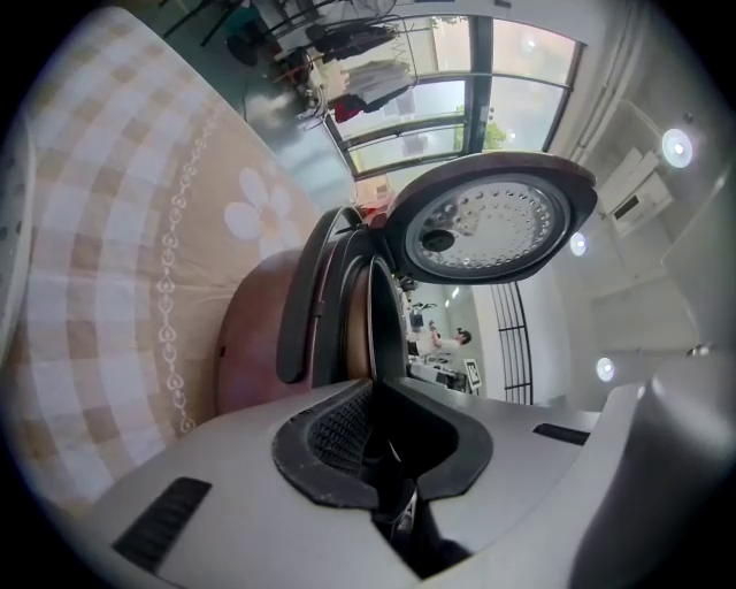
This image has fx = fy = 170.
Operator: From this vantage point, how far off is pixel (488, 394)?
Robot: 3.60 m.
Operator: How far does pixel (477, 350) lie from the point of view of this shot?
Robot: 4.11 m.
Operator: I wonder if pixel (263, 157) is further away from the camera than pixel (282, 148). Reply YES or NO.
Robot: NO.
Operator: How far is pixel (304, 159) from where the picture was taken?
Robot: 1.65 m.
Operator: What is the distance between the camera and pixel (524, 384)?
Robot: 3.39 m.
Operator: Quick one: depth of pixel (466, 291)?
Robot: 4.69 m.
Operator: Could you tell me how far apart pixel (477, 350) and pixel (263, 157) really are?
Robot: 5.17 m.
